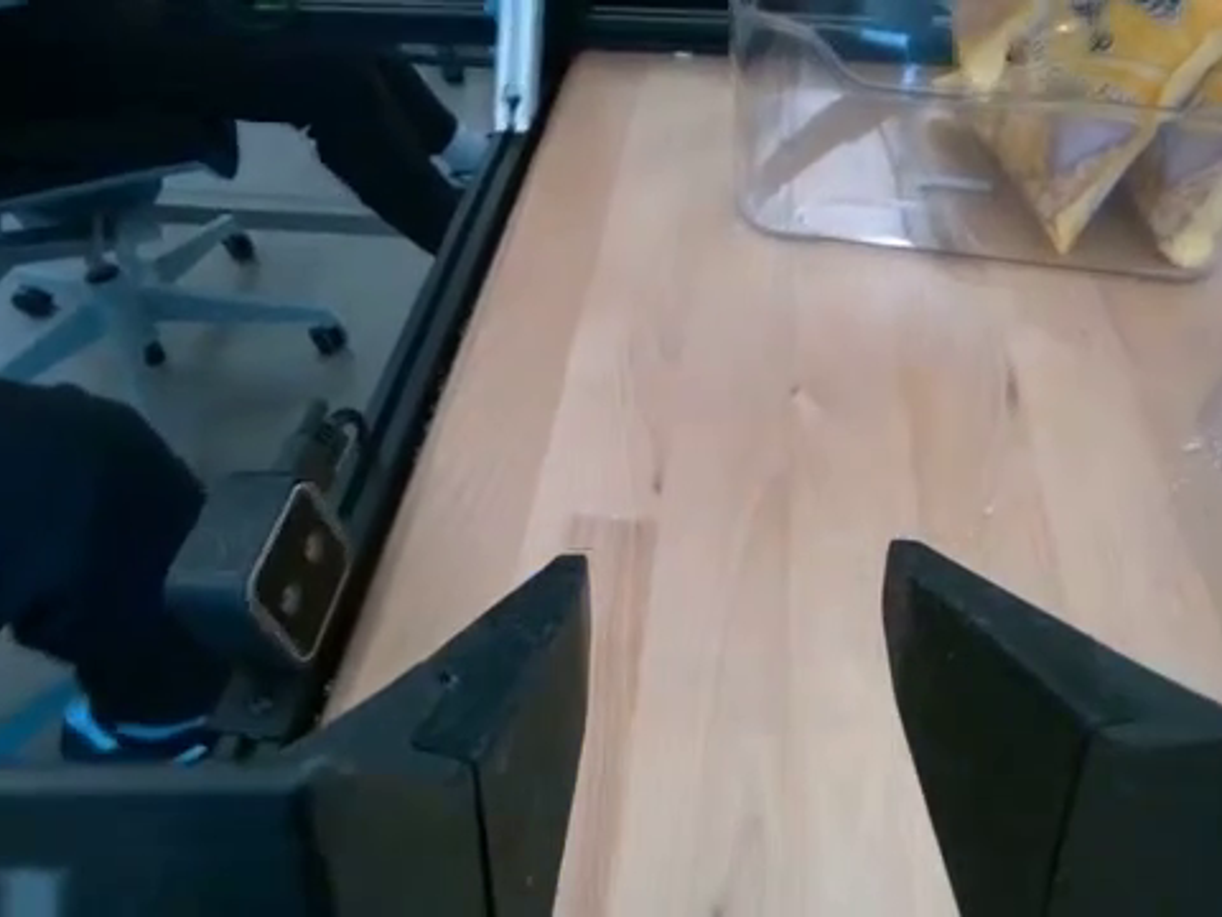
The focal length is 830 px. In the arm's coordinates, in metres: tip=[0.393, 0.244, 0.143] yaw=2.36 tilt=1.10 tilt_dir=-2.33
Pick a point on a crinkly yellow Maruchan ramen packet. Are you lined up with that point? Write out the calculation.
Crinkly yellow Maruchan ramen packet: at (1197, 174)
Going straight down, the gripper lands at: (718, 906)
Offset right in the image ~ 0.226 m
Offset up in the image ~ 0.275 m
Image right, in the arm's axes = (cos(yaw), sin(yaw)) = (cos(2.36), sin(2.36)) = (-0.710, 0.704)
Image up, in the arm's axes = (-sin(yaw), cos(yaw)) = (-0.704, -0.710)
Move = offset right * image right + offset up * image up = 0.226 * (-0.710, 0.704) + 0.275 * (-0.704, -0.710) = (-0.354, -0.036) m
New position = tip + move = (0.393, 0.244) + (-0.354, -0.036) = (0.039, 0.208) m
Length of the move = sqrt((-0.354)**2 + (-0.036)**2) = 0.356 m
Lined up (within 0.02 m)? 0.356 >= 0.02, so no
